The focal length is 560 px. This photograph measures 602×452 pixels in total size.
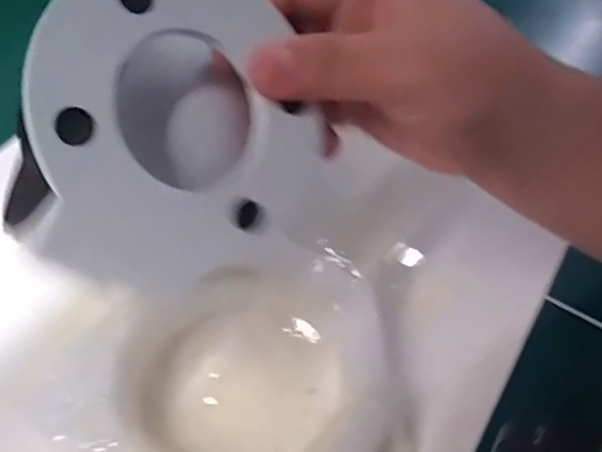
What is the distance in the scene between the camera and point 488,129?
201mm

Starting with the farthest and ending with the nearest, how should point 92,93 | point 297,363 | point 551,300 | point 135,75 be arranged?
point 551,300, point 297,363, point 135,75, point 92,93

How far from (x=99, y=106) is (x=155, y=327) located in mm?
130

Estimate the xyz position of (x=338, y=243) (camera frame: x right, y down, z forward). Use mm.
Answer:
(22, 11, 339)

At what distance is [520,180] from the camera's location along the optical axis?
23.2cm

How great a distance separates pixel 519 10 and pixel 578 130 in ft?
1.702

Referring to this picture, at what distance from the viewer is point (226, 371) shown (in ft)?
0.946

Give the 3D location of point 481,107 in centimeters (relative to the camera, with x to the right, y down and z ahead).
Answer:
(6.0, -3.9, 19.4)

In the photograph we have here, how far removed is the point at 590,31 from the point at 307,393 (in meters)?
0.549

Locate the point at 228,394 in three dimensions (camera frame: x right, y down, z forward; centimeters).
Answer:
(-3.7, 8.6, 28.1)

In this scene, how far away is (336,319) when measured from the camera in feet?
0.889

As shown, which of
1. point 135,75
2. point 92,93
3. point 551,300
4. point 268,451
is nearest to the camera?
point 92,93

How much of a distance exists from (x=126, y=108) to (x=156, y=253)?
4.7 centimetres

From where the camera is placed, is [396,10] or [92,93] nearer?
[92,93]

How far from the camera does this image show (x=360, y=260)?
0.337m

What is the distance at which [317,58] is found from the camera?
182mm

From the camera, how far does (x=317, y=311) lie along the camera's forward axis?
27.4 cm

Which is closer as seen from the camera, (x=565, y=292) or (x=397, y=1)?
(x=397, y=1)

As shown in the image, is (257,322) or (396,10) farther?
(257,322)

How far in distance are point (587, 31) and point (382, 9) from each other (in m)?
0.547

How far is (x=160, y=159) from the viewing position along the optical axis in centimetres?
18.3

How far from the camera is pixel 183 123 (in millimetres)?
188
